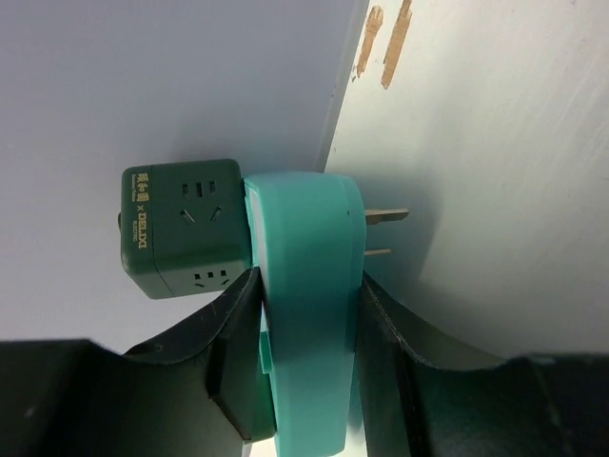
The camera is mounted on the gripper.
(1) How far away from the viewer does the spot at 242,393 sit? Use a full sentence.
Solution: The spot at 242,393 is at a depth of 10.0 cm.
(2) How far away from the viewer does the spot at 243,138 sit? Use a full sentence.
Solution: The spot at 243,138 is at a depth of 19.2 cm.
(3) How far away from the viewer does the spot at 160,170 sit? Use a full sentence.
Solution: The spot at 160,170 is at a depth of 16.8 cm.
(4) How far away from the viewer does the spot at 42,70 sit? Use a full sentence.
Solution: The spot at 42,70 is at a depth of 14.3 cm.
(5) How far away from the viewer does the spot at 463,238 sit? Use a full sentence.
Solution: The spot at 463,238 is at a depth of 11.5 cm.
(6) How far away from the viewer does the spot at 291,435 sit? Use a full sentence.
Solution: The spot at 291,435 is at a depth of 15.4 cm.
